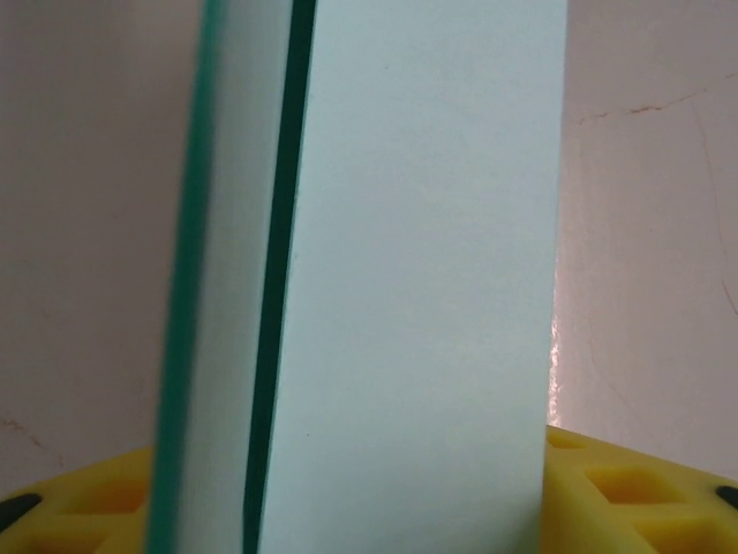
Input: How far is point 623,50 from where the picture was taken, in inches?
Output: Around 7.3 inches.
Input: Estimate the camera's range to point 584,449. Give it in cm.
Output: Around 7.6 centimetres.
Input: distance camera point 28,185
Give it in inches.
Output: Around 6.0 inches.
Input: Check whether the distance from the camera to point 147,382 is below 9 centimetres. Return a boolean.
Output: False
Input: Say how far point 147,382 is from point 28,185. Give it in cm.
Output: Around 7.8 centimetres.
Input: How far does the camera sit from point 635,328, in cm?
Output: Around 17.7 centimetres.
